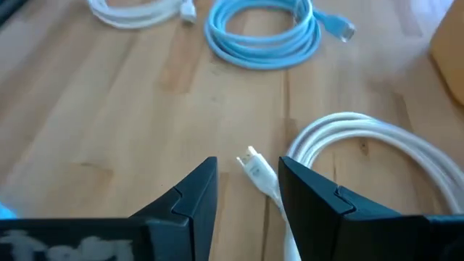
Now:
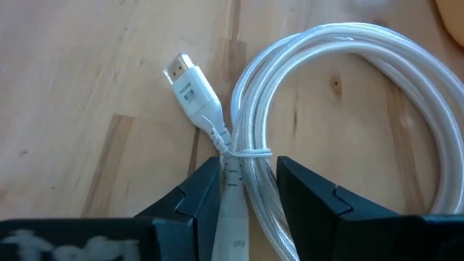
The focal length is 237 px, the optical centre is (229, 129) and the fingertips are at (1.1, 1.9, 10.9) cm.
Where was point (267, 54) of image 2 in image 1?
[311, 129]
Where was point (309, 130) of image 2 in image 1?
[345, 181]
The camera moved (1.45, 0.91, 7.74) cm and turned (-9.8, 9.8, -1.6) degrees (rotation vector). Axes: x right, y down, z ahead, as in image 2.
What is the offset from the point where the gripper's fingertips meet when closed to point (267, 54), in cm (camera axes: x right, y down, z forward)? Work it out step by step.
Match in image 1: (311, 129)
Lens distortion: small
With the camera's turn undone = (311, 129) rotated by (9.8, -9.8, 1.6) degrees = (269, 91)
Shift in y = 91 - 54 = 37 px
Pixels from centre = 91 - 129 = -38 px
Depth = (focal length · move down - pixels from centre · move ahead) / shift = (237 · 0.91 - (-38) · 7.74) / 37 = (215.67 - (-294.12)) / 37 = 509.79 / 37 = 13.8 cm
Right of the camera = (x - centre x) · depth / focal length = (267 - 229) · 13.8 / 237 = 2.2 cm
Down from the camera = (y - centre y) · depth / focal length = (54 - 129) · 13.8 / 237 = -4.4 cm
Offset = (right, down, depth) - fingertips = (2.2, -4.4, 13.8) - (1.1, 1.9, 10.9) = (1.1, -6.3, 2.9) cm
If I closed now, would that point be between the fingertips? no
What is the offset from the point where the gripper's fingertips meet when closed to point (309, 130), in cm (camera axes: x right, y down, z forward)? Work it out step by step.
Match in image 1: (345, 181)
Lens distortion: small, but the point shifts too little to triangulate reliably
Estimated depth ≈ 13.8 cm
Right of the camera = (x - centre x) · depth / focal length = (309 - 229) · 13.8 / 237 = 4.7 cm
Down from the camera = (y - centre y) · depth / focal length = (130 - 129) · 13.8 / 237 = 0.1 cm
Offset = (right, down, depth) - fingertips = (4.7, 0.1, 13.8) - (1.1, 1.9, 10.9) = (3.6, -1.8, 2.9) cm
If I closed now, would that point be between the fingertips? no
